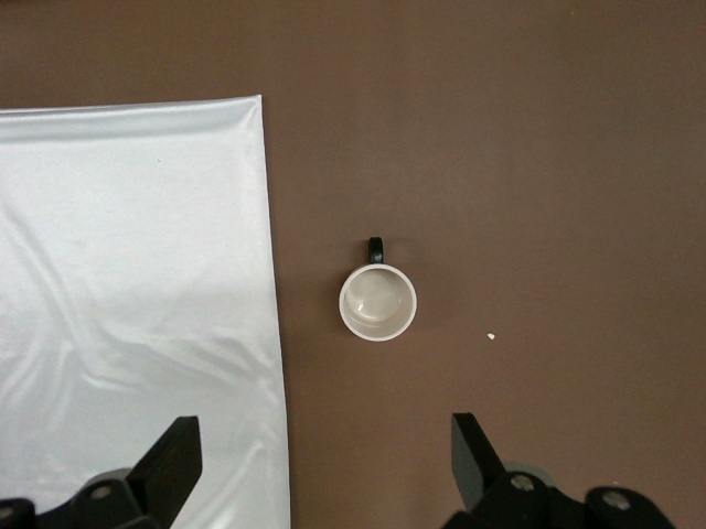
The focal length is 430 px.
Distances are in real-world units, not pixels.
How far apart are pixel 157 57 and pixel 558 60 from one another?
0.549 meters

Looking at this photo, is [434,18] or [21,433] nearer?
[434,18]

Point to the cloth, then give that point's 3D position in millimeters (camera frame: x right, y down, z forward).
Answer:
(132, 276), at (-316, 14, 601)

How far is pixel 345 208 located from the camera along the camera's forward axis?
1.966 ft

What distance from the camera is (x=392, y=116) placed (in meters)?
0.587

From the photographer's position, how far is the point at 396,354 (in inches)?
24.36

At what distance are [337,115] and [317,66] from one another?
70 mm

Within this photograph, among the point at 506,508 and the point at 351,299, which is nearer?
the point at 506,508

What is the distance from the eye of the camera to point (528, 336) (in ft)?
2.020

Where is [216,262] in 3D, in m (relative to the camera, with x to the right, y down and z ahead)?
(-0.196, -0.005, 0.602)

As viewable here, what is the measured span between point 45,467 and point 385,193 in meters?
0.639

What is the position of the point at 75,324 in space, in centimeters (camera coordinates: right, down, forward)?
(-40.1, 8.4, 60.6)

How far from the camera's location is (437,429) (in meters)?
0.629

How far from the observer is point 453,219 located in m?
0.601

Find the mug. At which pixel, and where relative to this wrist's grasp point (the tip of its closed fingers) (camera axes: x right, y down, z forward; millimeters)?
[378,303], offset (44, -7, 444)

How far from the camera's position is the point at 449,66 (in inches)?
22.86

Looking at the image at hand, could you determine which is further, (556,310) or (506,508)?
(556,310)

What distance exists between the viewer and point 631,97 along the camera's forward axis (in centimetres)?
58.5

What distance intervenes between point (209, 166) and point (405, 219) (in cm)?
28.2
